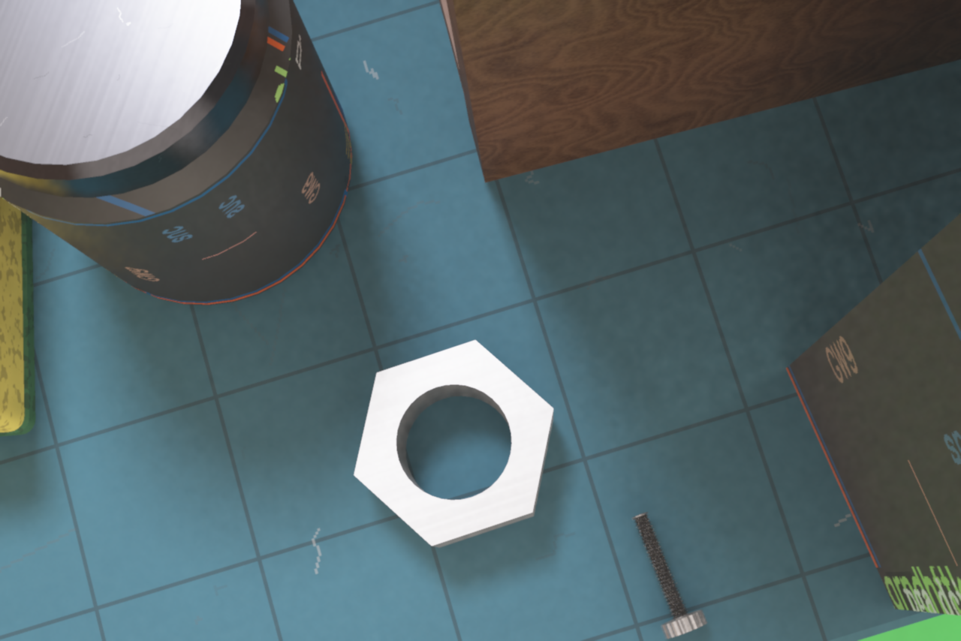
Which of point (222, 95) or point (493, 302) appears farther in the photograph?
point (493, 302)

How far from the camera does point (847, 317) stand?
25.2 cm

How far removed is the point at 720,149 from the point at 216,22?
0.14 meters

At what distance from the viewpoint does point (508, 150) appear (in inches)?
12.19

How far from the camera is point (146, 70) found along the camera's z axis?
230mm

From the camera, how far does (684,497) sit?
1.031 ft

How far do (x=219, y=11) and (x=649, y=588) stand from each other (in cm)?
15.8

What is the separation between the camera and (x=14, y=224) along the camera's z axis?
0.32 metres

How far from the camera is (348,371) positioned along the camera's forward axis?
12.72 inches

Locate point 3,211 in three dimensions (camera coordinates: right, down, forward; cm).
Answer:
(-10.6, -2.4, 31.4)

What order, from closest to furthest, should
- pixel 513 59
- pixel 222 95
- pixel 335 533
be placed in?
pixel 222 95, pixel 513 59, pixel 335 533

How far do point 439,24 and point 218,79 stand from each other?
11.7 centimetres

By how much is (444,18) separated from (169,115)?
0.12m

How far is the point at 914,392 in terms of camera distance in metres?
0.23

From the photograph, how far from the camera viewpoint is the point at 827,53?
0.983 feet

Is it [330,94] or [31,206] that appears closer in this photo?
[31,206]

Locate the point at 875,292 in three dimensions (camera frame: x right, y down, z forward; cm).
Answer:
(6.4, -0.5, 23.0)
